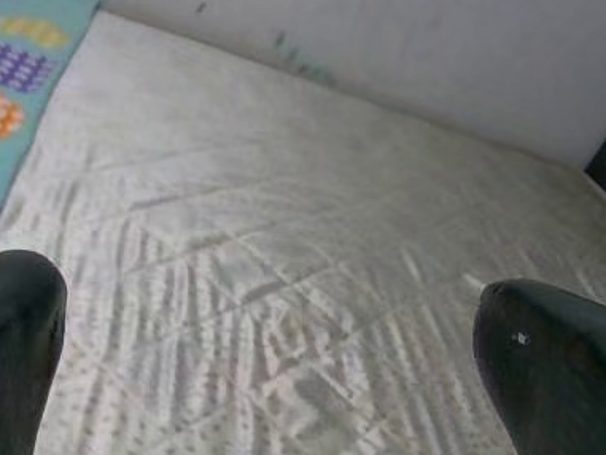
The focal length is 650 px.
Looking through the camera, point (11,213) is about 67.4 cm away.
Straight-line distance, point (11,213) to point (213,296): 23.6 cm.
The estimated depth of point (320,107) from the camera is 134.4 cm.
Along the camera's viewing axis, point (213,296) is 70.1 cm out.
